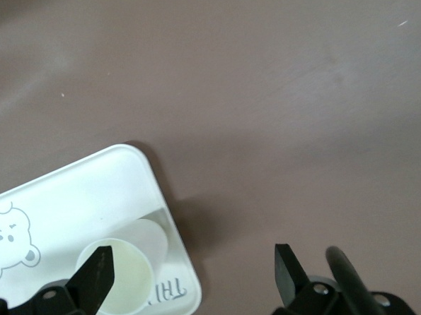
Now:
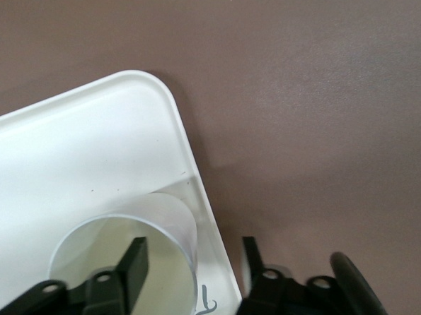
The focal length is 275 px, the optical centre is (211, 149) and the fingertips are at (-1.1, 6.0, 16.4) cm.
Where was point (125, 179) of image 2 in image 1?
[121, 211]
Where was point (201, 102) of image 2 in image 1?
[166, 159]
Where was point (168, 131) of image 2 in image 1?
[146, 180]
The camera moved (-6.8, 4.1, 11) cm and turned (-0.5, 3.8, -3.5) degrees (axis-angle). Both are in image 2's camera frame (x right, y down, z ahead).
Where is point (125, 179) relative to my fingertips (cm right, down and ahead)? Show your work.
Same point in image 1: (121, 211)
Lens distortion: small
Corrected for the turn = (121, 211) rotated by (0.5, -3.8, 3.5) degrees = (97, 204)
Parallax in x = 97 - 125 = -28 px
Pixels from centre = 97 - 211 = -114 px
Depth = (focal length × move right - pixels from centre × move ahead) / parallax = (275 × (-6.8) - (-114) × 11) / (-28) = (-1870 - (-1254)) / (-28) = -616 / (-28) = 22.0 cm
Right of the camera = (x - centre x) × depth / focal length = (125 - 211) × 22.0 / 275 = -6.9 cm
Down from the camera = (y - centre y) × depth / focal length = (179 - 149) × 22.0 / 275 = 2.4 cm
Offset = (right, down, depth) - fingertips = (-6.9, 2.4, 22.0) - (-1.1, 6.0, 16.4) = (-5.8, -3.6, 5.6) cm
If I closed now, would that point be between the fingertips? no
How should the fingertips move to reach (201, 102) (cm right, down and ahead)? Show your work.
Same point in image 1: (166, 159)
Lens distortion: small
Corrected for the turn = (166, 159) rotated by (0.5, -3.8, 3.5) degrees = (147, 153)
Parallax in x = 147 - 201 = -54 px
Pixels from centre = 147 - 211 = -64 px
Depth = (focal length × move right - pixels from centre × move ahead) / parallax = (275 × (-6.8) - (-64) × 11) / (-54) = (-1870 - (-704)) / (-54) = -1166 / (-54) = 21.6 cm
Right of the camera = (x - centre x) × depth / focal length = (201 - 211) × 21.6 / 275 = -0.8 cm
Down from the camera = (y - centre y) × depth / focal length = (102 - 149) × 21.6 / 275 = -3.7 cm
Offset = (right, down, depth) - fingertips = (-0.8, -3.7, 21.6) - (-1.1, 6.0, 16.4) = (0.3, -9.7, 5.2) cm
If I closed now, would that point be between the fingertips? no
